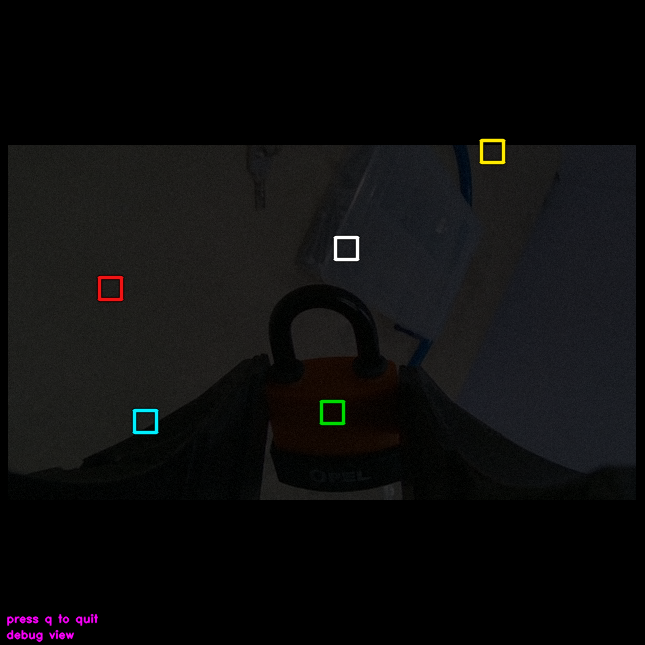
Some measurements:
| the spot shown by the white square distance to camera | 316 mm |
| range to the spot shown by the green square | 134 mm |
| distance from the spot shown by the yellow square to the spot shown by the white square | 320 mm |
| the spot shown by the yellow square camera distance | 520 mm |
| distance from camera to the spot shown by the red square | 245 mm |
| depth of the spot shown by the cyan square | 289 mm |
